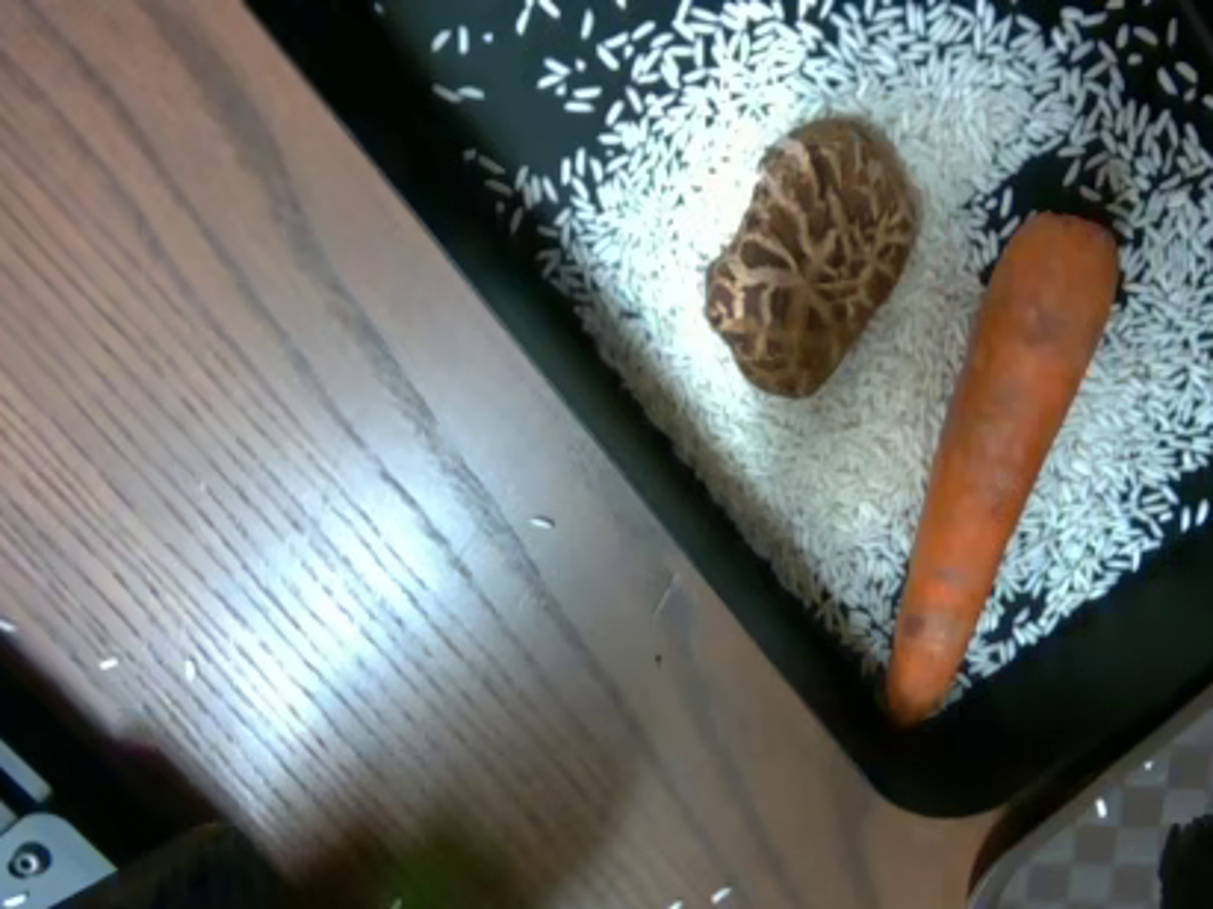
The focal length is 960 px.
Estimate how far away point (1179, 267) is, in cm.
24.7
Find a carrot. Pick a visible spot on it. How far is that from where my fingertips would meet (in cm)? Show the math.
Where the fingertips would meet: at (707, 872), depth ≈ 9.5 cm
Carrot: at (1052, 284), depth ≈ 22.1 cm
Forward = object depth - fingertip depth = 22.1 - 9.5 = 12.6 cm
Right of the fingertips ≈ 7.8 cm
Down from the fingertips ≈ -9.1 cm
Distance = √(forward² + right² + down²) = √(12.6² + 7.8² + (-9.1)²) = 17.4 cm
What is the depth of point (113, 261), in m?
0.244
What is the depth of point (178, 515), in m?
0.259
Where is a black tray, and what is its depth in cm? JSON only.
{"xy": [1052, 718], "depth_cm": 26.1}
